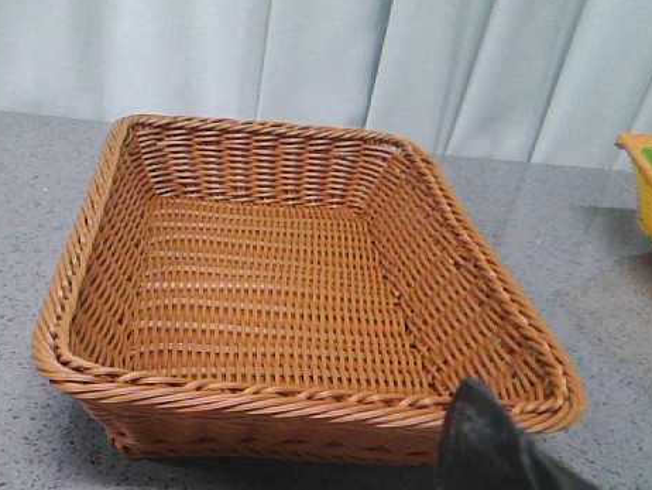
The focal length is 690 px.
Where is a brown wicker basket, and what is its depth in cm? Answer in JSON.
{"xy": [278, 290], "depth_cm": 45.7}
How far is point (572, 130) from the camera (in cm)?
74.5
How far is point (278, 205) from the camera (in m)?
0.570
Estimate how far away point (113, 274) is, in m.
0.405
